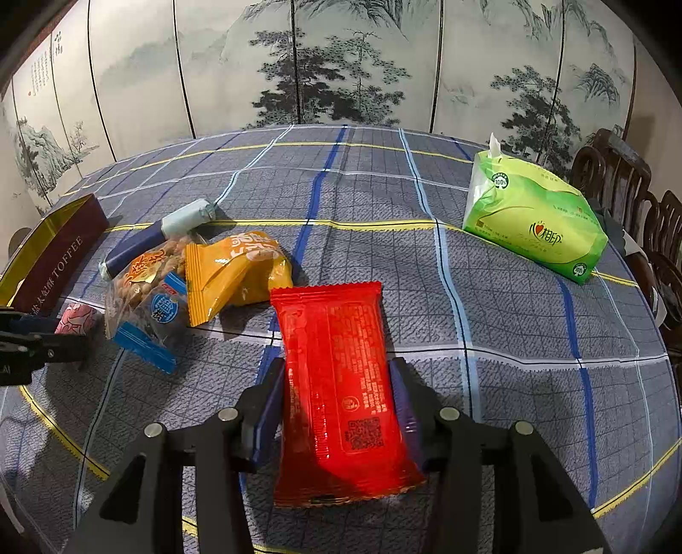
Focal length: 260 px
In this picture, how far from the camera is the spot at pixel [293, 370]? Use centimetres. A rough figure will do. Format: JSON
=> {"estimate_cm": 11}
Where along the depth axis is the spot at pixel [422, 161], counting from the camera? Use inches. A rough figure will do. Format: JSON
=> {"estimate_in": 12}
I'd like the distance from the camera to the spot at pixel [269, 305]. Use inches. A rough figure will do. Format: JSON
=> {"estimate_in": 6}
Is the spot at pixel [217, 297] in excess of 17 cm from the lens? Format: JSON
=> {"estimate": false}
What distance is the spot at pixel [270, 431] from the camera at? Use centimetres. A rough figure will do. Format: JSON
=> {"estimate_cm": 8}
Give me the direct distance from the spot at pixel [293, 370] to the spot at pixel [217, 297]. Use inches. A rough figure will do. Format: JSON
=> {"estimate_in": 2}
